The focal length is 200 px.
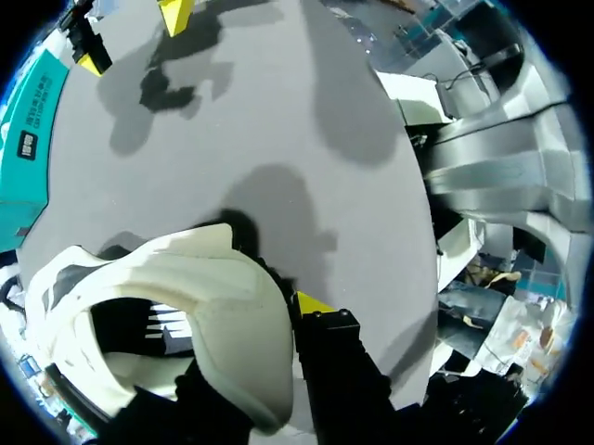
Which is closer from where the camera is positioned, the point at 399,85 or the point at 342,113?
the point at 342,113

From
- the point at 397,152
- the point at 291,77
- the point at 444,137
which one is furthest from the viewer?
the point at 444,137

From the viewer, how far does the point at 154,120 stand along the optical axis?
0.18 meters

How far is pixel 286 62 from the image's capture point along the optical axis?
206 mm

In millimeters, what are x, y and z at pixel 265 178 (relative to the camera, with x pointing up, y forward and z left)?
(46, 209, 25)

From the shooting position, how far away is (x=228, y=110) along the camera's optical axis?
19.8cm

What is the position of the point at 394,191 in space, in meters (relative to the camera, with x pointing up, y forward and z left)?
(0.040, 0.239, -0.144)

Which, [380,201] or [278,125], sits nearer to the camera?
[278,125]

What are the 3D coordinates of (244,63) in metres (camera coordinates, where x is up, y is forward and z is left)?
(0.212, 0.197, 0.060)

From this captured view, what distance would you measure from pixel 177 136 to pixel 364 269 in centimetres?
28.3

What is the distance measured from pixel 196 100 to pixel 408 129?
2.128 ft

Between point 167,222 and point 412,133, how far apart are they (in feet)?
2.54

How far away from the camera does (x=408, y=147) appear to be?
9.54 inches

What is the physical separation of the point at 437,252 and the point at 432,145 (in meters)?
0.37

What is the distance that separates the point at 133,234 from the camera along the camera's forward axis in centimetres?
18.3

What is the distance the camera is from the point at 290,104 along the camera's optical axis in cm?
21.0

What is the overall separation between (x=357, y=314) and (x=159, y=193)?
296 mm

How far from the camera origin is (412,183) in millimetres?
245

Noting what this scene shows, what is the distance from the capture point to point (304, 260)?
221mm

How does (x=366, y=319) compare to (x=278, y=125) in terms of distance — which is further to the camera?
(x=366, y=319)

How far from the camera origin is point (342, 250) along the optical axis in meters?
0.23

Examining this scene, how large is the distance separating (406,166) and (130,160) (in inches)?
14.73

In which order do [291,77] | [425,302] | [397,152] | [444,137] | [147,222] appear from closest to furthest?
[147,222] → [291,77] → [397,152] → [425,302] → [444,137]
